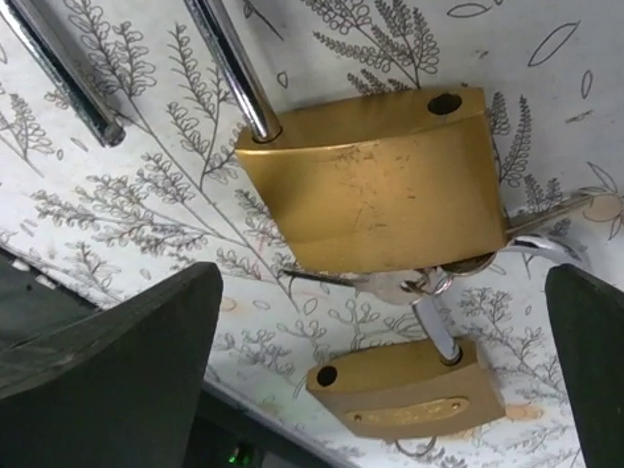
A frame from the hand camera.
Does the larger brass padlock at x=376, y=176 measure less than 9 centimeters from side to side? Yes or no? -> Yes.
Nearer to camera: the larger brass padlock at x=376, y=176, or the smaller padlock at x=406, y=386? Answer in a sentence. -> Between the larger brass padlock at x=376, y=176 and the smaller padlock at x=406, y=386, the one closer to the camera is the larger brass padlock.
